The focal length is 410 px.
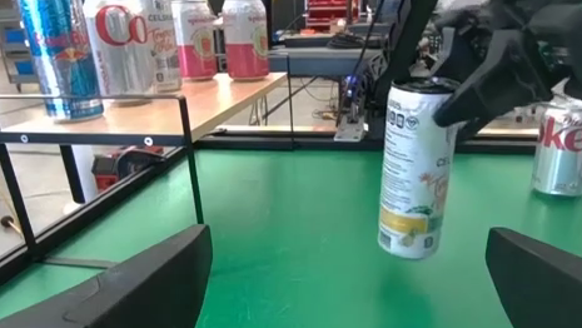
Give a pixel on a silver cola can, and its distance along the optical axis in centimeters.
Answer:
(565, 145), 50.4 centimeters

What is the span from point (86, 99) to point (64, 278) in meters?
0.18

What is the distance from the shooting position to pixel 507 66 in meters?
0.27

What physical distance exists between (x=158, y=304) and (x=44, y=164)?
12.111 ft

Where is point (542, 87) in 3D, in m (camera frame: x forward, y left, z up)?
(0.259, -0.167, 0.051)

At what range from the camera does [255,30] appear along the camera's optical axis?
597 millimetres

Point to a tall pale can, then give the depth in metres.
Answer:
[412,168], 0.310 metres

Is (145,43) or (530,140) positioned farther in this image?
(530,140)

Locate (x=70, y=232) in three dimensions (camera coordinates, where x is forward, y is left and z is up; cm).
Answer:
(49.9, 26.4, -8.2)

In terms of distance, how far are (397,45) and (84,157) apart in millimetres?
2240

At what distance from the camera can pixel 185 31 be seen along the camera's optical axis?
55.3 cm

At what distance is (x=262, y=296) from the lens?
0.37m

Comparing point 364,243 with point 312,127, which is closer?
point 364,243

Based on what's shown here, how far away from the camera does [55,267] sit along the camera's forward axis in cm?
43.5

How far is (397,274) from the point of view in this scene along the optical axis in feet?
1.27

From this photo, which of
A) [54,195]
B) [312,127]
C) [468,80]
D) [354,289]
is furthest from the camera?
[54,195]

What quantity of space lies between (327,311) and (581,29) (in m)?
0.27

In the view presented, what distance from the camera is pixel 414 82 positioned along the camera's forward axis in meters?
0.31

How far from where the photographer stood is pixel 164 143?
0.37m
